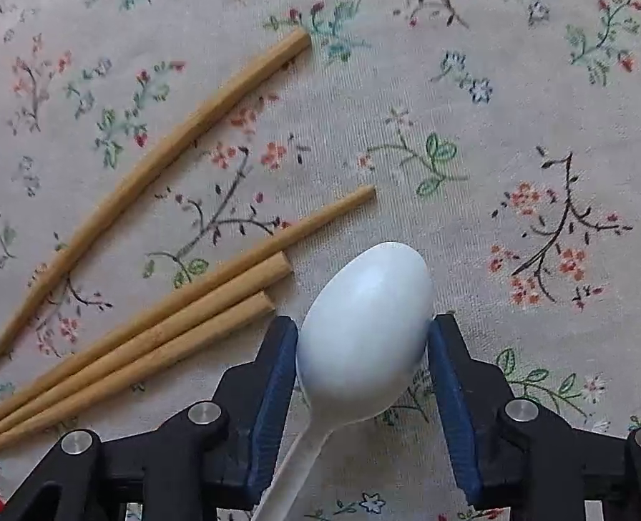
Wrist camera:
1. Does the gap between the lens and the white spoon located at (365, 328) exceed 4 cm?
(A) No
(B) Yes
B
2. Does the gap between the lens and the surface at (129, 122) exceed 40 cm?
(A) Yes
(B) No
B
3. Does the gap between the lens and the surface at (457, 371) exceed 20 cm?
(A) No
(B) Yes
A
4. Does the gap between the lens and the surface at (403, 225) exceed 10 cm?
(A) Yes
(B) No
A
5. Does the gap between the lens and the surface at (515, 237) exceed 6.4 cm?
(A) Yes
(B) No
A
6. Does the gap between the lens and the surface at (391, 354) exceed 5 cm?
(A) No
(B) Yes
B
